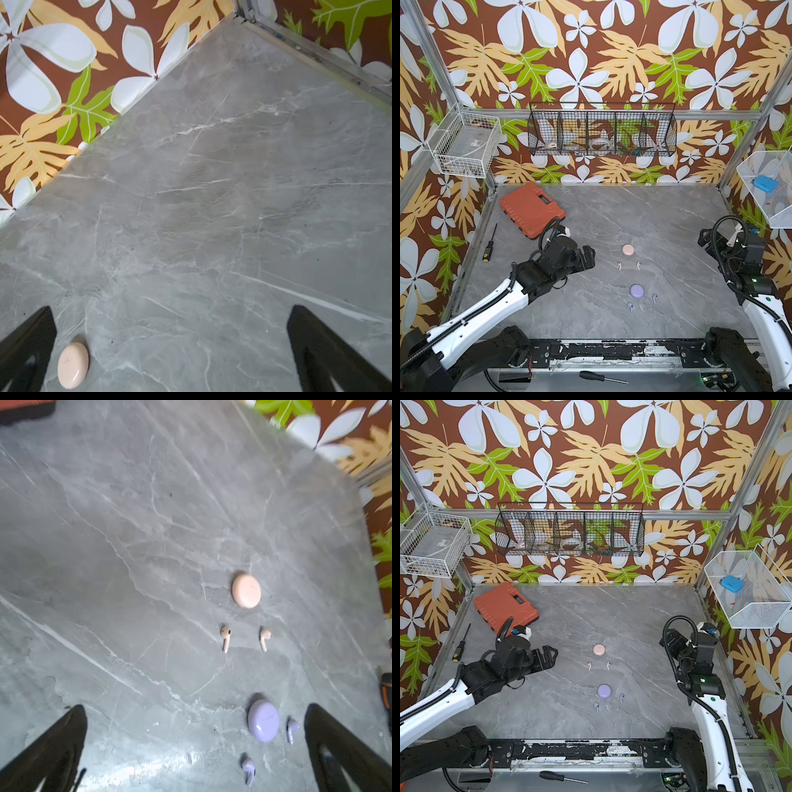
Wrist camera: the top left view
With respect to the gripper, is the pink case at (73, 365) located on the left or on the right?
left

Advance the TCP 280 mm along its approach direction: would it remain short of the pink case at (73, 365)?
nope

